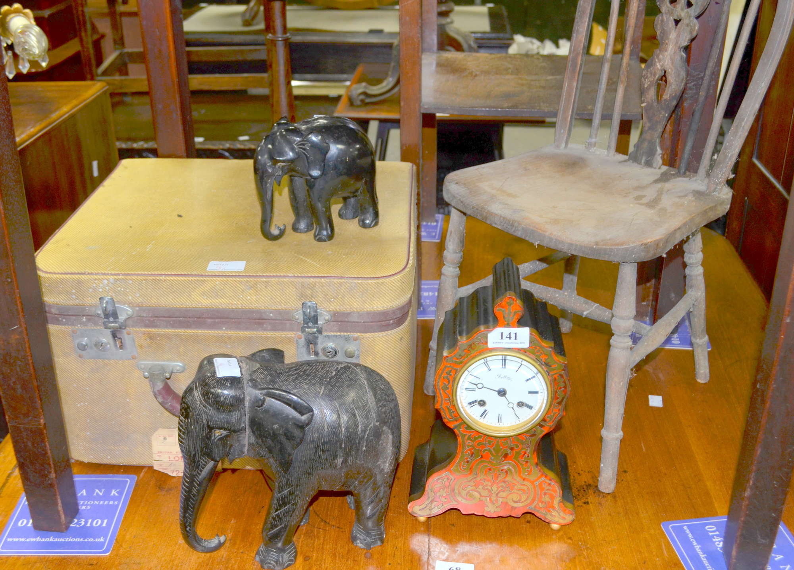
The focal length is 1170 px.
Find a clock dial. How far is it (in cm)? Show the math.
Pixel: (502, 393)
Endpoints: (455, 396), (548, 390)
Span in the image = √((548 - 455)² + (396 - 390)²) = 93 px
Actual span ≈ 10.1 cm
Distance = focal length × actual span / span in the image = 1170 × 10.1 / 93 = 127.1 cm
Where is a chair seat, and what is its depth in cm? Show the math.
Pixel: (586, 202)
Endpoints: (444, 188), (725, 212)
Span in the image = √((725 - 444)² + (212 - 188)²) = 282 px
Actual span ≈ 32.7 cm
Distance = focal length × actual span / span in the image = 1170 × 32.7 / 282 = 135.7 cm
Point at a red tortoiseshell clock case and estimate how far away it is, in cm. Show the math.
Pixel: (477, 451)
Endpoints: (489, 515), (508, 258)
Span in the image = √((508 - 489)² + (515 - 258)²) = 258 px
Actual span ≈ 28.9 cm
Distance = focal length × actual span / span in the image = 1170 × 28.9 / 258 = 131.1 cm
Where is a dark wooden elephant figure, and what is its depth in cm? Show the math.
Pixel: (317, 174)
Endpoints: (255, 155), (374, 191)
Span in the image = √((374 - 255)² + (191 - 155)²) = 124 px
Actual span ≈ 14.4 cm
Distance = focal length × actual span / span in the image = 1170 × 14.4 / 124 = 135.9 cm
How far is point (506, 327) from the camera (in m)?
1.235
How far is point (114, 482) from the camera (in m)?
1.415
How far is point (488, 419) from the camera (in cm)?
128.4
